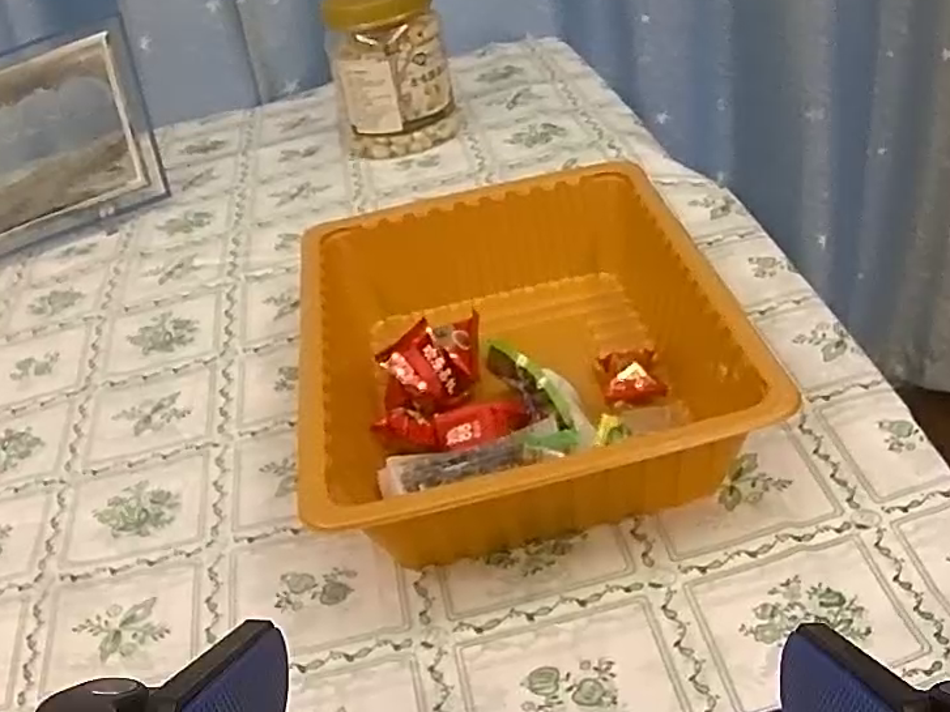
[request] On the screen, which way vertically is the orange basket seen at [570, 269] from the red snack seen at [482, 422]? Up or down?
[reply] up
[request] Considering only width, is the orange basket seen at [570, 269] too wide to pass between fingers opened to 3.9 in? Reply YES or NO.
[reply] YES.
